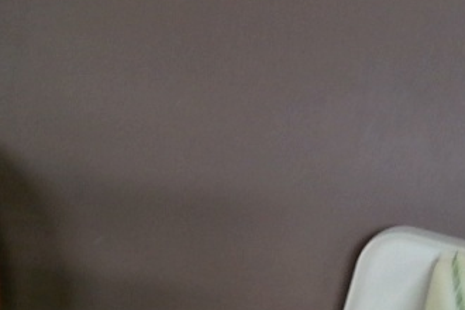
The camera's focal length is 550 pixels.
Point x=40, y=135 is 0.0 cm above the table.
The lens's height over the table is 42.1 cm.
